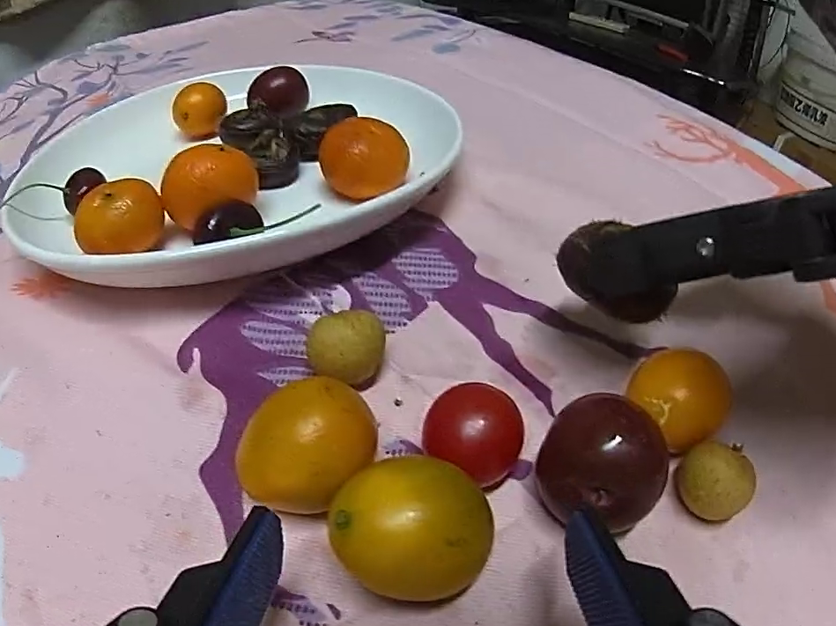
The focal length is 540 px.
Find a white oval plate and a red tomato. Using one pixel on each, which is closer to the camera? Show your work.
White oval plate: pixel (431, 103), depth ≈ 29.3 cm
Red tomato: pixel (475, 433), depth ≈ 14.7 cm
Comparison: 14.7 < 29.3
Closer to the camera: red tomato
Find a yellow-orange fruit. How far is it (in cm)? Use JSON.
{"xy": [410, 527], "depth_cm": 11.6}
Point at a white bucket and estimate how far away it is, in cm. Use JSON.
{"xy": [823, 90], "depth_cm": 85.9}
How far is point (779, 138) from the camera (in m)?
0.940
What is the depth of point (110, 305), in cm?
20.3
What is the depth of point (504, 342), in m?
0.203
